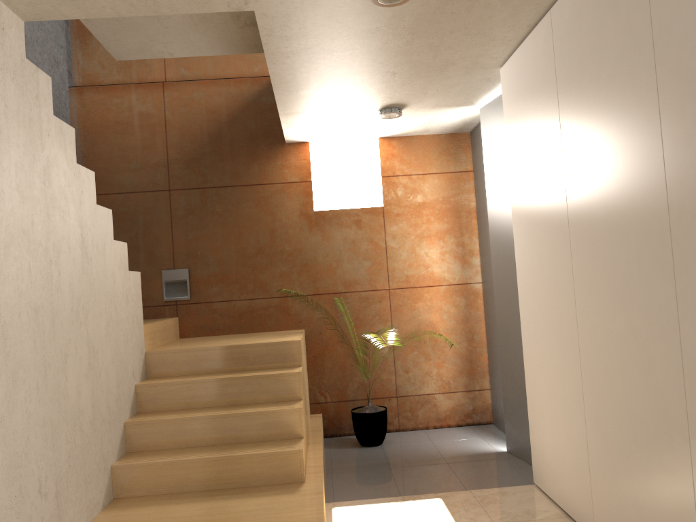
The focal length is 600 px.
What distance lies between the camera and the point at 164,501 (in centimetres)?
318

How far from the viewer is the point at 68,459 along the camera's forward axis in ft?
9.10

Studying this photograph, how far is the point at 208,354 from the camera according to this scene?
4.09 m

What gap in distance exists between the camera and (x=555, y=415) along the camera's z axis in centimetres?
313

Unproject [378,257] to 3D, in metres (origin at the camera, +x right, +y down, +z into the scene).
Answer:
(0.26, -0.03, 5.17)

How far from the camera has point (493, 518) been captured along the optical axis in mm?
3097

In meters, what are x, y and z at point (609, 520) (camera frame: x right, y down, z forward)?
(1.13, 1.12, 2.60)

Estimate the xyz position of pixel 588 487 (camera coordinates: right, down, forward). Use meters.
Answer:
(1.11, 1.05, 2.79)

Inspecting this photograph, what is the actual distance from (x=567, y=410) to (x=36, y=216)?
2.63m

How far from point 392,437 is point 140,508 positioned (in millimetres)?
2353

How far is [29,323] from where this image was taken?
249 cm

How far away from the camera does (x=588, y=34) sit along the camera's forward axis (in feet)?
8.15

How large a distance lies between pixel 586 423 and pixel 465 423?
248cm

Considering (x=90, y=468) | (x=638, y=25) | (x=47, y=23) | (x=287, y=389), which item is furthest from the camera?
(x=47, y=23)

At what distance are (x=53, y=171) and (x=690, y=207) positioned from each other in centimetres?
264

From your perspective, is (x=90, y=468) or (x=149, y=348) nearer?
(x=90, y=468)

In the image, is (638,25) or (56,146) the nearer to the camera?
(638,25)

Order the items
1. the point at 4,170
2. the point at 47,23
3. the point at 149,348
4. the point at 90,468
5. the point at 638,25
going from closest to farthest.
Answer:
the point at 638,25 → the point at 4,170 → the point at 90,468 → the point at 149,348 → the point at 47,23

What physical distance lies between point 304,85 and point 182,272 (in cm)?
211

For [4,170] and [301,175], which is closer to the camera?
[4,170]

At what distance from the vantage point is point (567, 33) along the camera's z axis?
2683 millimetres

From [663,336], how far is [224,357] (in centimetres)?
281

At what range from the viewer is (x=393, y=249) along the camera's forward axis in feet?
17.0
